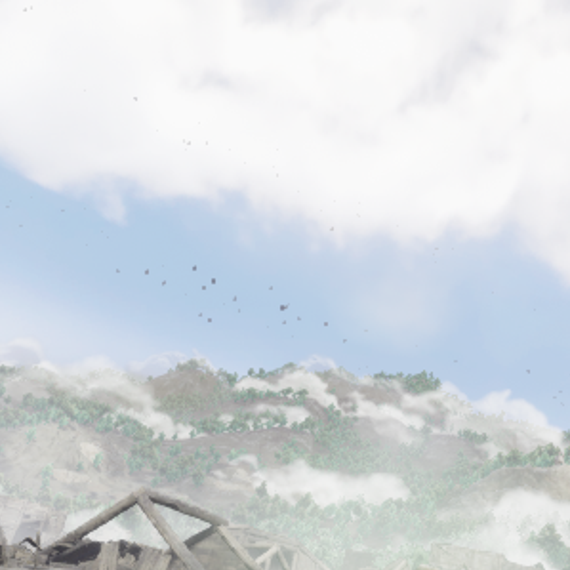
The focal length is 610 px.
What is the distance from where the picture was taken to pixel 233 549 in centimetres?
2581

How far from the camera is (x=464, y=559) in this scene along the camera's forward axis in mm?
45225

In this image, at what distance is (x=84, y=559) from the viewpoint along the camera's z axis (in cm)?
2551

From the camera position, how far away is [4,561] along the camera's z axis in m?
15.8
